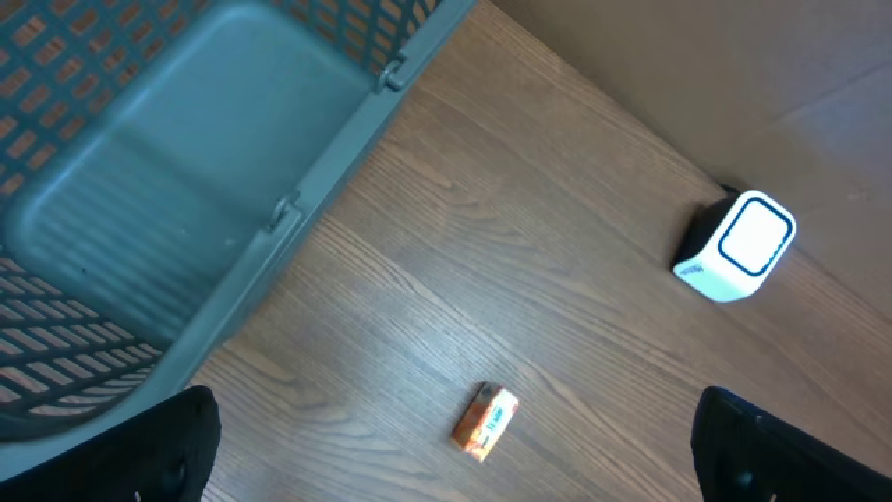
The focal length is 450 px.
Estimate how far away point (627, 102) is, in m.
0.639
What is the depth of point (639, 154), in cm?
63.4
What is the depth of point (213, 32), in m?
0.509
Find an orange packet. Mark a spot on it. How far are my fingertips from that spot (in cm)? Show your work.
Where the fingertips would meet: pixel (443, 413), depth ~ 9.5 cm
Orange packet: pixel (494, 406), depth ~ 47.0 cm
Forward = object depth - fingertip depth = 47.0 - 9.5 = 37.5 cm
Right of the fingertips ~ 4.8 cm
Down from the fingertips ~ 12.6 cm
Distance = sqrt(forward**2 + right**2 + down**2) = sqrt(37.5**2 + 4.8**2 + 12.6**2) = 39.9 cm
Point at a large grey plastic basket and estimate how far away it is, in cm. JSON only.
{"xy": [197, 112], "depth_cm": 48.9}
